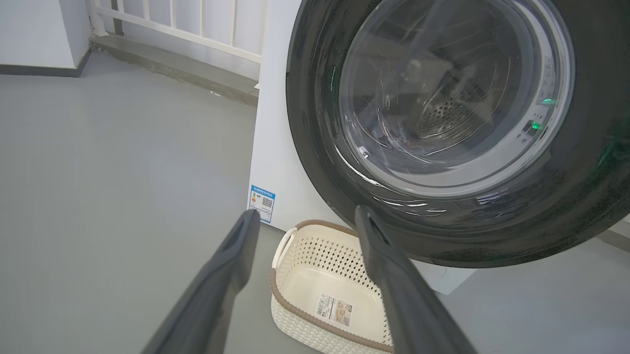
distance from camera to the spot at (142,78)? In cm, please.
120.7 centimeters.
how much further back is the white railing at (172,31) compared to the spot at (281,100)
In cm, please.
72.0 centimeters.
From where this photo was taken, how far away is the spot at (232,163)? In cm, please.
84.8 centimeters.
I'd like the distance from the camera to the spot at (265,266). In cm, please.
57.1 centimeters.
